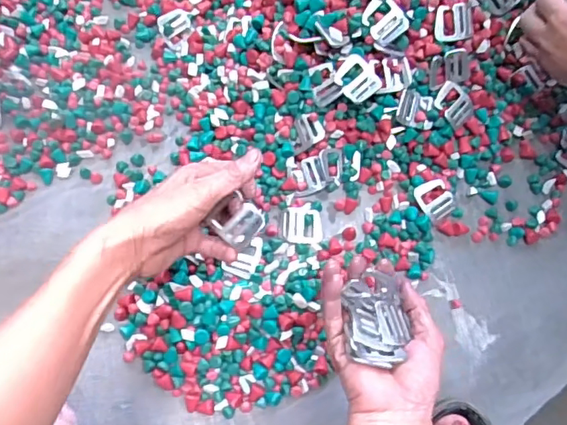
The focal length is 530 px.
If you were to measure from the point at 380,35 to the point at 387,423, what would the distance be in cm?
37.1

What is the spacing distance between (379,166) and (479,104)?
0.123m

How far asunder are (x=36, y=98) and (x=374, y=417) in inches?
19.18

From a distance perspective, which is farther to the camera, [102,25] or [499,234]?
[102,25]

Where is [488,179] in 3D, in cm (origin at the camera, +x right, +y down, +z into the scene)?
(22.1, -3.5, 57.6)

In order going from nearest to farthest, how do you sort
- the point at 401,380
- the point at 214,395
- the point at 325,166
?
1. the point at 401,380
2. the point at 214,395
3. the point at 325,166

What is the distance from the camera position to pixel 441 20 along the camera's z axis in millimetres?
549

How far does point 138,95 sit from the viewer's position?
0.596 metres

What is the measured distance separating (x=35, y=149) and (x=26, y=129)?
2.8 cm

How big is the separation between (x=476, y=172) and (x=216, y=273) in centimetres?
29.9

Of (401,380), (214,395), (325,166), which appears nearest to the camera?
(401,380)

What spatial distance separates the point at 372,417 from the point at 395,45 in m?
0.369

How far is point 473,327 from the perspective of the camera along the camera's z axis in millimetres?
534

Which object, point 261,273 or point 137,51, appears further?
point 137,51

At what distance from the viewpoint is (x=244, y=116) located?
1.921 ft

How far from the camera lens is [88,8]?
2.047 feet

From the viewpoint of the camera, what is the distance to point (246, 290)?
0.521 m

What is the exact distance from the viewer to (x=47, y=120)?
1.906ft

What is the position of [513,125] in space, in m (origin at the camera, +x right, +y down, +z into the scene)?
(0.252, -0.096, 0.584)

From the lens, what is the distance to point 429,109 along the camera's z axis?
0.560 metres

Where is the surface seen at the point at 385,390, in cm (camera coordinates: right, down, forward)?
(7.2, 12.5, 37.6)

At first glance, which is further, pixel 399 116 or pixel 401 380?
pixel 399 116

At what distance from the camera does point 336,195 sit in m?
0.568
